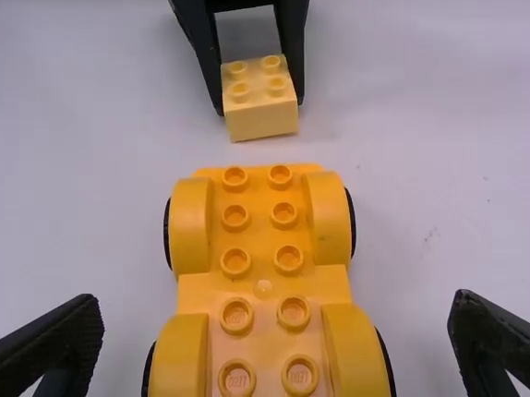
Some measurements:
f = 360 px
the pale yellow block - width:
32 millimetres
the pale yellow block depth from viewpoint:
162 millimetres
